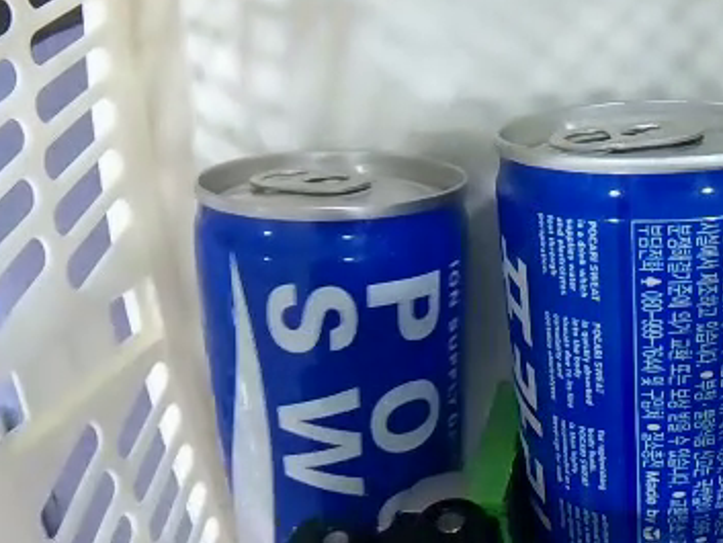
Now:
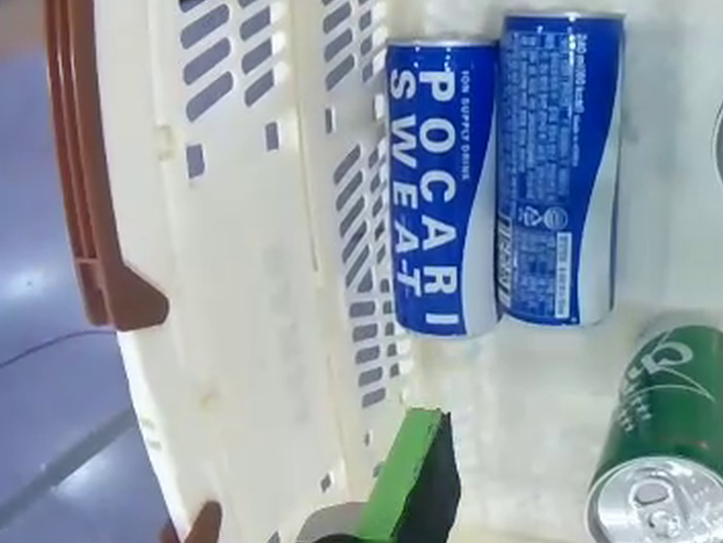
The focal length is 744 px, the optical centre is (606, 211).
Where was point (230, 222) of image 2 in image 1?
out of view
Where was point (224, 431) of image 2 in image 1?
out of view
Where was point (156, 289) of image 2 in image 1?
out of view
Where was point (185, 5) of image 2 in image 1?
out of view
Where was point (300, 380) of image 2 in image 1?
out of view
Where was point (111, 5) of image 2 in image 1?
out of view
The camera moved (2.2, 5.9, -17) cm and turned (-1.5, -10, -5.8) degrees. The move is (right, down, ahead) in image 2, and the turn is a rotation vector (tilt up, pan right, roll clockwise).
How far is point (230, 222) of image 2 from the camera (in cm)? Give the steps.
Same point in image 1: out of view, so can't triangulate
Depth by eye ≈ 22.4 cm
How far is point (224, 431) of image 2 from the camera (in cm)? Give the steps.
Same point in image 1: out of view, so can't triangulate
Depth by eye ≈ 21.2 cm
